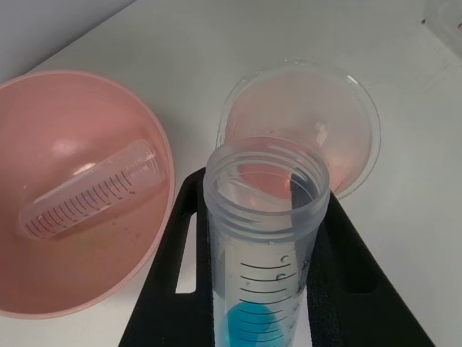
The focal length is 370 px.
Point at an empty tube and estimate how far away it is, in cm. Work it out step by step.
Location: (89, 191)
Endpoints: (79, 174), (101, 212)
Size in pixels = sqrt((101 - 79)^2 + (212 - 174)^2) = 44 px
True size ≈ 2.9 cm
Distance = focal length * true size / size in pixels = 370 * 2.9 / 44 = 24.4 cm
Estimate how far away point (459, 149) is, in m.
0.29
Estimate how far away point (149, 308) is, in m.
0.07
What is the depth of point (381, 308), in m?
0.07
